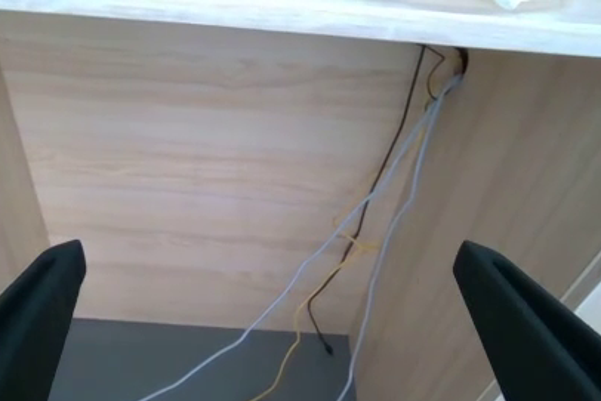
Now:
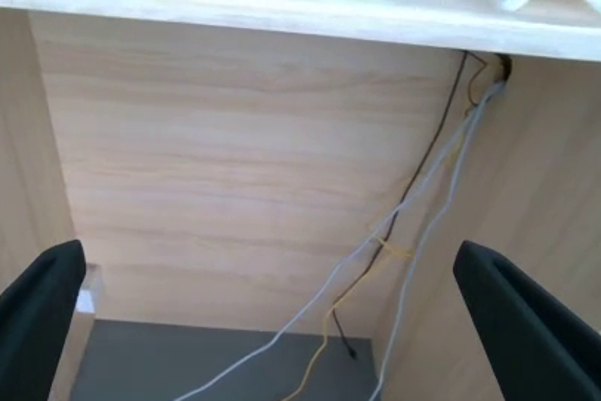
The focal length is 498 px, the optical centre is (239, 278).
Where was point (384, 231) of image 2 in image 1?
[352, 227]
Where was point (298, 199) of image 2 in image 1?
[266, 195]
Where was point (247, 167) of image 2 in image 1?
[213, 164]
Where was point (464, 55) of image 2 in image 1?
[423, 49]
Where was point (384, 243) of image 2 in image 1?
[353, 239]
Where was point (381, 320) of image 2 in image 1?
[356, 316]
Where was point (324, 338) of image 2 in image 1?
[297, 334]
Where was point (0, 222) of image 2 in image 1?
out of view
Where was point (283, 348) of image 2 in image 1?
[253, 345]
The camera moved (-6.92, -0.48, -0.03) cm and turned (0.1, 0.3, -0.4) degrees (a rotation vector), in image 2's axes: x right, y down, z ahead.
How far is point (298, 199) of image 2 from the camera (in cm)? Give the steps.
Match in image 1: (266, 195)
Lens distortion: small
With the camera's turn undone = (266, 195) rotated by (-0.1, -0.3, 0.4) degrees = (264, 196)
Disparity in x = 264 − 298 = -34 px
Pixels from centre = 264 − 239 = 25 px
Depth = (focal length × move right − pixels from centre × move ahead) ÷ disparity = (498 × (-6.92) − 25 × (-0.03)) ÷ (-34) = (-3446.16 − (-0.75)) ÷ (-34) = -3445.41 ÷ (-34) = 101.3 cm
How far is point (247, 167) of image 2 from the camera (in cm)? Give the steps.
Match in image 1: (213, 164)
Lens distortion: small
With the camera's turn undone = (213, 164) rotated by (-0.1, -0.3, 0.4) degrees = (211, 165)
Disparity in x = 211 − 247 = -36 px
Pixels from centre = 211 − 239 = -28 px
Depth = (focal length × move right − pixels from centre × move ahead) ÷ disparity = (498 × (-6.92) − (-28) × (-0.03)) ÷ (-36) = (-3446.16 − 0.84) ÷ (-36) = -3447 ÷ (-36) = 95.8 cm
